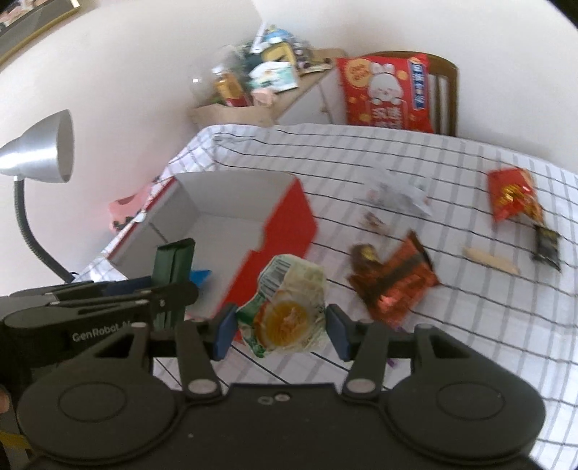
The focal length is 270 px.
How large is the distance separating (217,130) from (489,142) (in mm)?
1072

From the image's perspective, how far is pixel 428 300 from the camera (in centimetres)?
27.9

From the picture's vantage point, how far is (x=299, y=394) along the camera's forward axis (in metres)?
0.055

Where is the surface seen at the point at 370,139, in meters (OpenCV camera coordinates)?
(0.178, -0.220, 0.501)

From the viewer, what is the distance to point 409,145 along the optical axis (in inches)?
17.78

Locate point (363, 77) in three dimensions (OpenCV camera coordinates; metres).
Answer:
(0.296, -0.631, 0.825)

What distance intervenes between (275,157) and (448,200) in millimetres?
376

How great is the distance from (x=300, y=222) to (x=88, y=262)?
2.267ft

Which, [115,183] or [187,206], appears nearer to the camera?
[187,206]

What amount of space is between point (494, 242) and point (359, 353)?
337 millimetres

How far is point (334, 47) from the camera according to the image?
899 mm

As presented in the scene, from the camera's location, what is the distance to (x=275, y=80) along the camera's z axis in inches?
29.29

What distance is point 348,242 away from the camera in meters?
0.372

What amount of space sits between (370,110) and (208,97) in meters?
0.594

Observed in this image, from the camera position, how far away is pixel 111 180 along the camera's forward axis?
667 mm

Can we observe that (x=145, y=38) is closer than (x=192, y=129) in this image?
Yes

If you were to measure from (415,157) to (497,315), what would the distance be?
1.024 ft

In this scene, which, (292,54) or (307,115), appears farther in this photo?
(292,54)

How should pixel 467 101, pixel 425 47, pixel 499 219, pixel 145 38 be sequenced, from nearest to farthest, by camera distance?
pixel 499 219
pixel 145 38
pixel 425 47
pixel 467 101

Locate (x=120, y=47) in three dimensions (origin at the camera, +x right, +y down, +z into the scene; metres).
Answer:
(-0.494, -0.604, 0.530)

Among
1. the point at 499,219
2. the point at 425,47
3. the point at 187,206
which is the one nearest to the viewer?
the point at 499,219

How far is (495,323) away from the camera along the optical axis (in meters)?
0.226

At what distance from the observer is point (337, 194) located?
438mm
